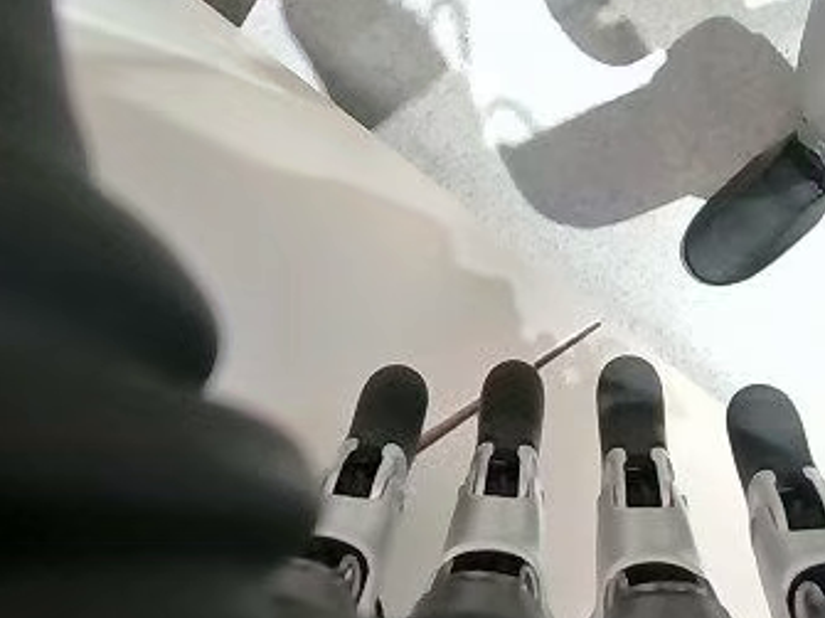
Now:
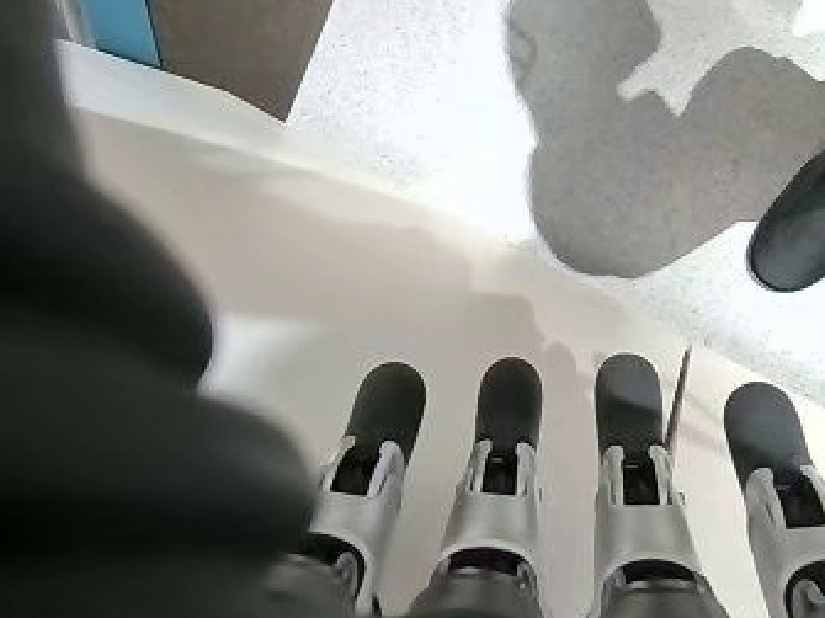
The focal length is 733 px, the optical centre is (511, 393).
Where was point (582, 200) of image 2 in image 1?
[532, 162]
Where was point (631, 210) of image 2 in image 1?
[579, 181]
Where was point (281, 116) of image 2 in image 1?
[237, 22]
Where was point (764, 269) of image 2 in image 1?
[697, 261]
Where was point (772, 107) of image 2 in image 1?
[733, 99]
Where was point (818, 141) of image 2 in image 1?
[772, 142]
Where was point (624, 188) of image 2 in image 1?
[575, 157]
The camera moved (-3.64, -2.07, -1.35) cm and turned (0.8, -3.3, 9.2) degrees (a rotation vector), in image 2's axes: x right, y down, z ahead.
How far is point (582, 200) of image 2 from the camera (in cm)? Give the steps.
In image 1: (532, 162)
Lens distortion: small
Corrected for the turn = (532, 162) rotated by (-0.8, 3.3, -9.2) degrees = (538, 169)
Parallax in x = 538 - 582 = -44 px
Pixels from centre = 538 - 511 = 27 px
Depth = (focal length · move right - pixels from centre · move ahead) / parallax = (733 · (-3.64) - 27 · (-1.35)) / (-44) = (-2668.12 - (-36.45)) / (-44) = -2631.67 / (-44) = 59.8 cm
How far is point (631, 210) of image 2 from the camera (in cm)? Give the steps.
In image 1: (579, 181)
Lens distortion: small
Corrected for the turn = (579, 181) rotated by (-0.8, 3.3, -9.2) degrees = (587, 179)
Parallax in x = 587 - 631 = -44 px
Pixels from centre = 587 - 511 = 76 px
Depth = (focal length · move right - pixels from centre · move ahead) / parallax = (733 · (-3.64) - 76 · (-1.35)) / (-44) = (-2668.12 - (-102.6)) / (-44) = -2565.52 / (-44) = 58.3 cm
